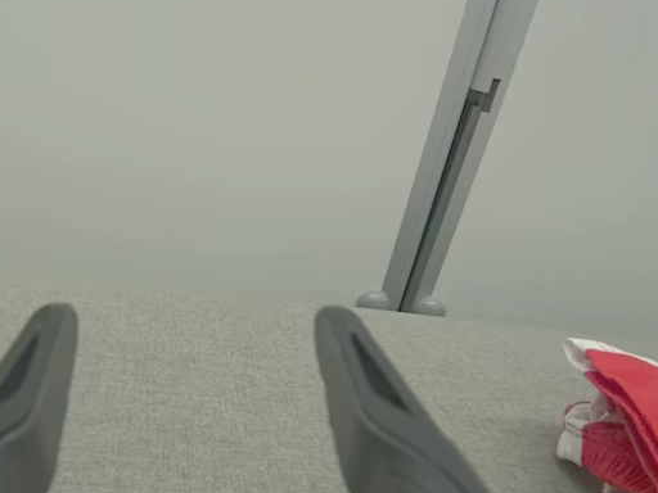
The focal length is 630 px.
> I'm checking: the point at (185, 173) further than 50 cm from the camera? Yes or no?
Yes.
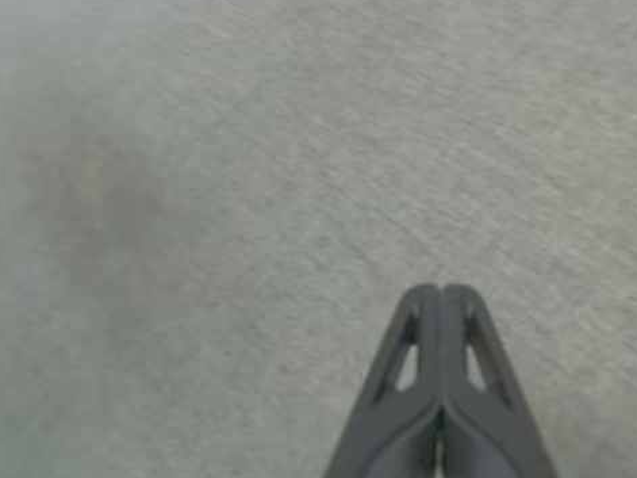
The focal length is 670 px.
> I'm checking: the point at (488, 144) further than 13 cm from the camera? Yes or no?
Yes.
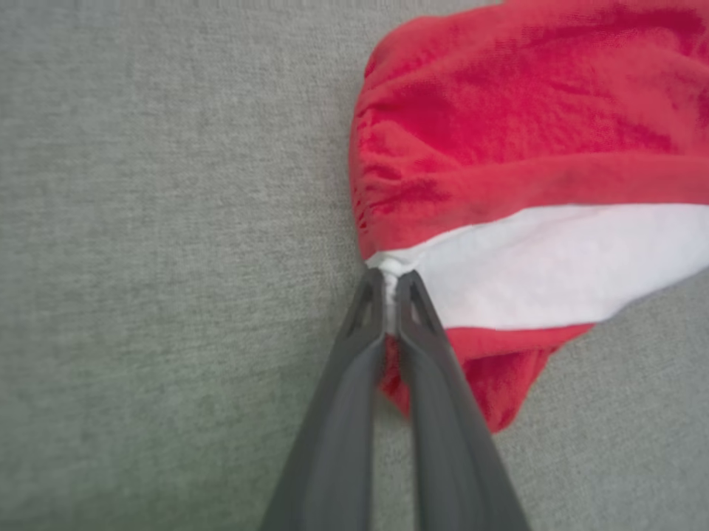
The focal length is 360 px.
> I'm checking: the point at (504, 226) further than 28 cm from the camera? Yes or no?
No.
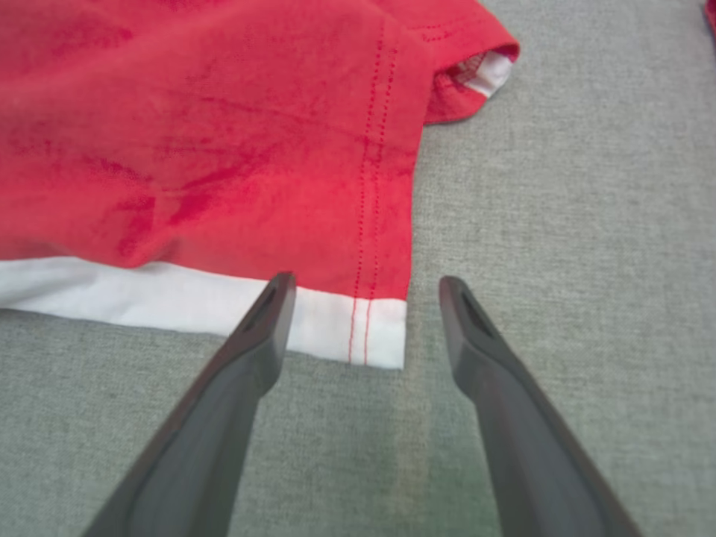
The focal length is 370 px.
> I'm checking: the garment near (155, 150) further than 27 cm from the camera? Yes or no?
No.
